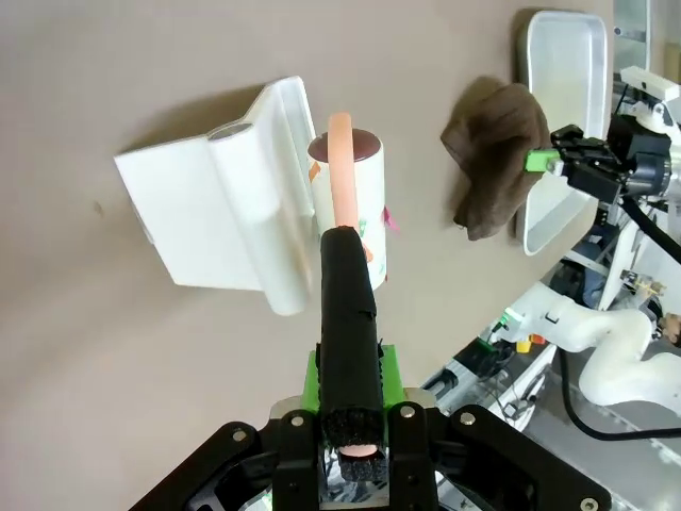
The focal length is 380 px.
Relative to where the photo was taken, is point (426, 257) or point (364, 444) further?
point (426, 257)

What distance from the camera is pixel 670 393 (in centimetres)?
60.6

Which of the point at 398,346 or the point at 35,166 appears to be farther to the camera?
the point at 398,346

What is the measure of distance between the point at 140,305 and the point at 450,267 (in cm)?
36.4

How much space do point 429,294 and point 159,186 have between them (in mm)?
355

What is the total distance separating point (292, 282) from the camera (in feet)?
0.698

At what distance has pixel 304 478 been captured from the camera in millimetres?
86

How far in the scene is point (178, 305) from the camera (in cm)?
27.6

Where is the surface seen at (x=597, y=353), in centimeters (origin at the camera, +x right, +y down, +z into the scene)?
(54.8, 17.2, 70.7)

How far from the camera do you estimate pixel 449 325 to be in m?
0.548

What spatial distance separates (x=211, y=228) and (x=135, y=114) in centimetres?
9.0

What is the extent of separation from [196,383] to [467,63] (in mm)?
411

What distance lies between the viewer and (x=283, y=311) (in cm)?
22.2

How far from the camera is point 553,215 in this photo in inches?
23.96

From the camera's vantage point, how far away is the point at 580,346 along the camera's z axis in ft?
2.542

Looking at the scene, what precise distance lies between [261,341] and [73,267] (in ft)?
0.586

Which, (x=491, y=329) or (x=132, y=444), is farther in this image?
(x=491, y=329)

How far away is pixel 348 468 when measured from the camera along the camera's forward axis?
0.368ft

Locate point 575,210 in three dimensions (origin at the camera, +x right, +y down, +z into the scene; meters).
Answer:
(0.430, -0.123, 0.631)

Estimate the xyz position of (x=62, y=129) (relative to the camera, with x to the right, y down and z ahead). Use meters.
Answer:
(-0.170, -0.087, 0.173)

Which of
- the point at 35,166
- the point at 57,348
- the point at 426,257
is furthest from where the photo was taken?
the point at 426,257

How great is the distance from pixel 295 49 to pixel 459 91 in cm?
19.2

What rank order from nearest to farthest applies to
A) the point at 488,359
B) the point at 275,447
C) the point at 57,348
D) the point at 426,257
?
the point at 275,447 → the point at 57,348 → the point at 426,257 → the point at 488,359
